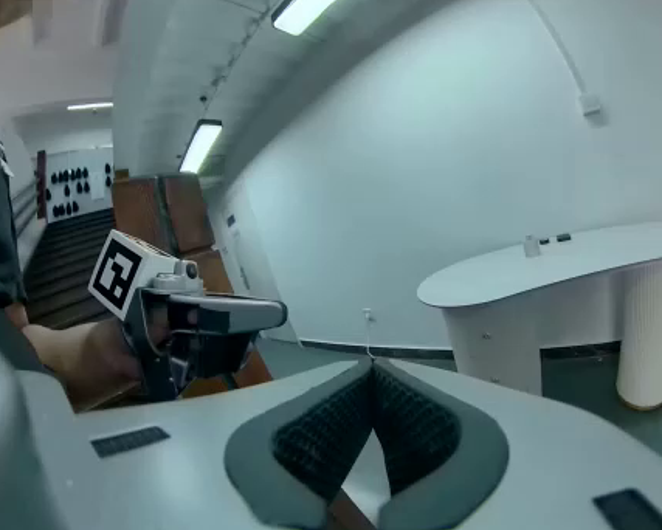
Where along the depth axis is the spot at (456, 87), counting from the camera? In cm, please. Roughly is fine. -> 93 centimetres
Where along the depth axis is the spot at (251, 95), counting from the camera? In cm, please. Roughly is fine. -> 188 centimetres
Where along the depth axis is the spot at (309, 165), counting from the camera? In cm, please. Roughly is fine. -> 186 centimetres
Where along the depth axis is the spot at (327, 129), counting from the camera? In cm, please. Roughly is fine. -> 161 centimetres
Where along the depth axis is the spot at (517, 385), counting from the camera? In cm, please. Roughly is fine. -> 73 centimetres
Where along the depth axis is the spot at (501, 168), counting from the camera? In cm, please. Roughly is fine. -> 93 centimetres
